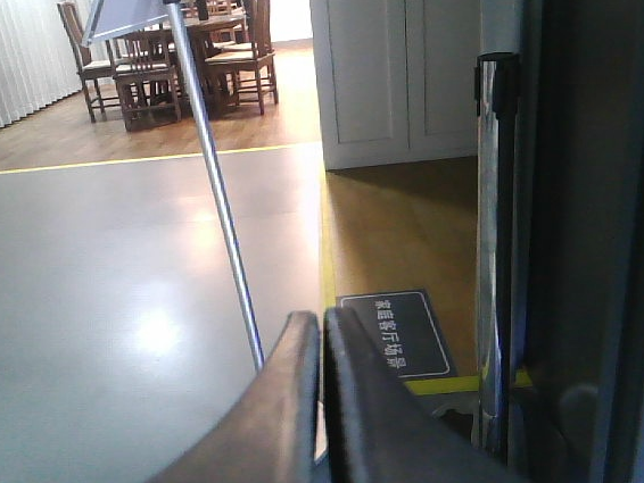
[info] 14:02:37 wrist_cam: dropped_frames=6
1. From the camera, how far is the dark floor sign at (401, 331)?
~5.9 feet.
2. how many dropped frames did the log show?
the log shows 6 dropped frames.
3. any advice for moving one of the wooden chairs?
lift it by its frame with a firm grip rather than dragging it, so the floor doesn't get scratched.
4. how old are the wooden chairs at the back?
i can't tell how old the chairs are from a photo.
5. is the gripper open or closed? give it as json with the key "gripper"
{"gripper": "closed"}
